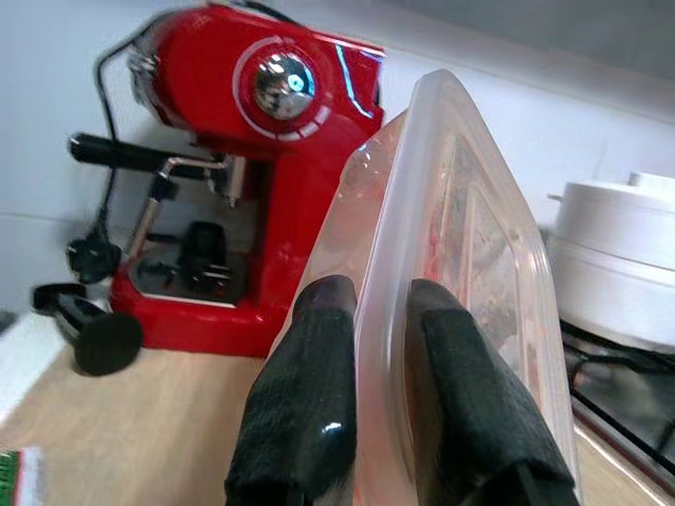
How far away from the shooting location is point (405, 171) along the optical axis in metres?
0.117

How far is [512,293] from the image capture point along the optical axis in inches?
7.90

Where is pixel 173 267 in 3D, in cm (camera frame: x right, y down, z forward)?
(-17.5, 1.5, 45.3)

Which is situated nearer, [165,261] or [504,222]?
[504,222]

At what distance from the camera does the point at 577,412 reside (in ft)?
1.291

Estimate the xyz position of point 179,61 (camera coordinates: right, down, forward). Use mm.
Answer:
(-121, -145, 324)

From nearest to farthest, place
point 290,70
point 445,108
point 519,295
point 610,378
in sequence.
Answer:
point 445,108, point 519,295, point 290,70, point 610,378

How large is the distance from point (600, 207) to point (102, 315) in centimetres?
51.6

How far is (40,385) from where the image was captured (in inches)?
11.72

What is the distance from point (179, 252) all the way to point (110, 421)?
0.772 feet

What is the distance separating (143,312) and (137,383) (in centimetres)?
6.5

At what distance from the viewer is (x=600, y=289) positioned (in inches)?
19.03

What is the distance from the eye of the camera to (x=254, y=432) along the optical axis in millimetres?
60

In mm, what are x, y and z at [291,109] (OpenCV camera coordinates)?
(-38, -114, 340)

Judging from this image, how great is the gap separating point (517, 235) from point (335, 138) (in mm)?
193

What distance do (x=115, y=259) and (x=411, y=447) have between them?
1.333 feet

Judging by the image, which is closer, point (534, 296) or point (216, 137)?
point (534, 296)

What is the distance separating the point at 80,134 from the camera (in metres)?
0.412

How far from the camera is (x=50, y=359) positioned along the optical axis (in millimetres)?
330

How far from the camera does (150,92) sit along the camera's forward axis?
1.170 ft

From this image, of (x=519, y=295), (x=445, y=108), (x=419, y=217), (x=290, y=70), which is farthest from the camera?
(x=290, y=70)

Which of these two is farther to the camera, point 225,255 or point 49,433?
point 225,255

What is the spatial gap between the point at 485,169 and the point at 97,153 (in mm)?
370
